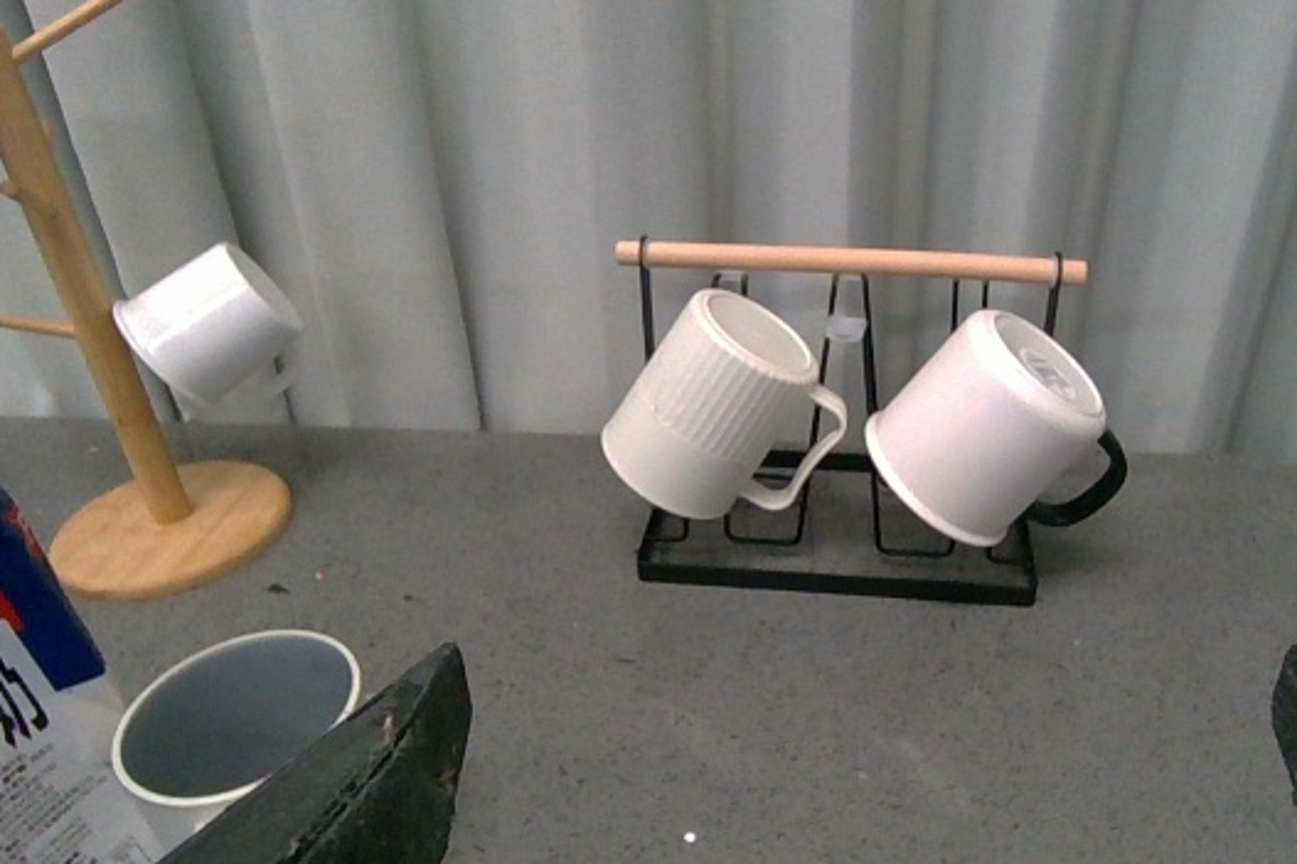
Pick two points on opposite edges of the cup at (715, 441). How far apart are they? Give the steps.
Physical size: about 11.4 cm
Opposite edges: (667, 511), (792, 331)
Size in the image = sqrt((792 - 667)^2 + (511 - 331)^2) = 219 px
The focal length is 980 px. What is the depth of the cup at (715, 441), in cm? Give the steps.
Depth = focal length * physical size / size in the image = 980 * 11.4 / 219 = 51.0 cm
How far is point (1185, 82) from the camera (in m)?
0.592
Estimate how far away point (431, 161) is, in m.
0.616
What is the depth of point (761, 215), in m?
0.644
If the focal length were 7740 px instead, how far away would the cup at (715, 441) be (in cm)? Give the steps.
Depth = focal length * physical size / size in the image = 7740 * 11.4 / 219 = 402.9 cm
